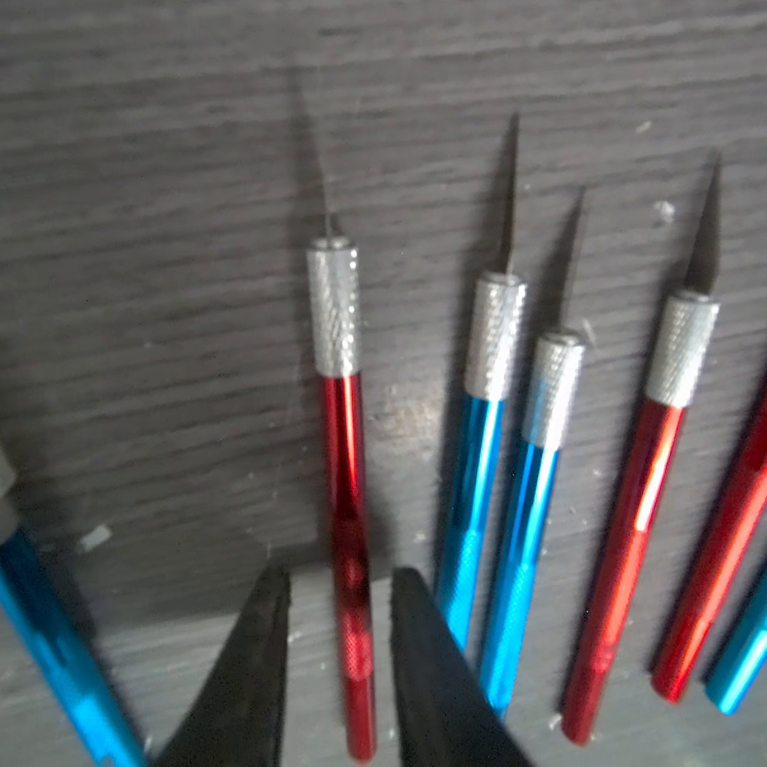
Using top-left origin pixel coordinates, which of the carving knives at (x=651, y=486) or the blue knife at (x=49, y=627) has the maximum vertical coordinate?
the blue knife
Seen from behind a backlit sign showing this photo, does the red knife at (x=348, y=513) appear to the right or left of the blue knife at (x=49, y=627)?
left
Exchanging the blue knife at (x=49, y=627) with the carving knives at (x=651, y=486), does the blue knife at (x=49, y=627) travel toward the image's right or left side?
right
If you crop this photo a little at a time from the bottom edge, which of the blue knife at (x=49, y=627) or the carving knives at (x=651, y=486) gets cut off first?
the blue knife
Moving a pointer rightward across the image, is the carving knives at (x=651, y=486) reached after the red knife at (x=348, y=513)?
yes
